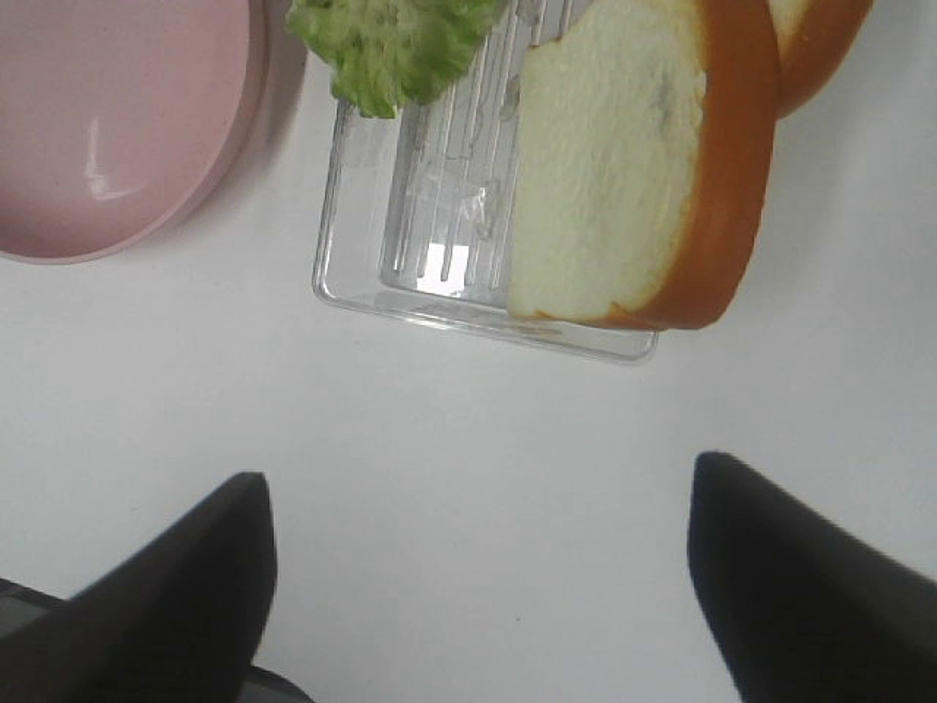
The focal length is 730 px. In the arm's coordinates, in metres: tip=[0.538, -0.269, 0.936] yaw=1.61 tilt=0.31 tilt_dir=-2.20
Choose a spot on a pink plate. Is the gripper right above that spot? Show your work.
Pink plate: pixel (128, 95)
Going straight down, the gripper lands at: (569, 319)
Gap right in the picture ≈ -0.212 m
Gap up in the picture ≈ 0.094 m
Picture right, in the arm's axes = (cos(yaw), sin(yaw)) = (cos(1.61), sin(1.61)) = (-0.039, 0.999)
Picture up, in the arm's axes = (-sin(yaw), cos(yaw)) = (-0.999, -0.039)
Move = gap right × picture right + gap up × picture up = -0.212 × (-0.039, 0.999) + 0.094 × (-0.999, -0.039) = (-0.086, -0.215) m
Goal = tip + move = (0.538, -0.269) + (-0.086, -0.215) = (0.452, -0.484) m
Distance to move = √((-0.086)² + (-0.215)²) = 0.232 m
Lined up (within 0.02 m)? 0.232 ≥ 0.02, so no
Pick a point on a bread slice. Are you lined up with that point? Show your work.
Bread slice: pixel (649, 109)
Going straight down, the gripper lands at: (569, 319)
Gap right in the picture ≈ 0.026 m
Gap up in the picture ≈ 0.074 m
Picture right, in the arm's axes = (cos(yaw), sin(yaw)) = (cos(1.61), sin(1.61)) = (-0.039, 0.999)
Picture up, in the arm's axes = (-sin(yaw), cos(yaw)) = (-0.999, -0.039)
Move = gap right × picture right + gap up × picture up = 0.026 × (-0.039, 0.999) + 0.074 × (-0.999, -0.039) = (-0.075, 0.023) m
Goal = tip + move = (0.538, -0.269) + (-0.075, 0.023) = (0.463, -0.246) m
Distance to move = √((-0.075)² + 0.023²) = 0.078 m
Lined up (within 0.02 m)? 0.078 ≥ 0.02, so no
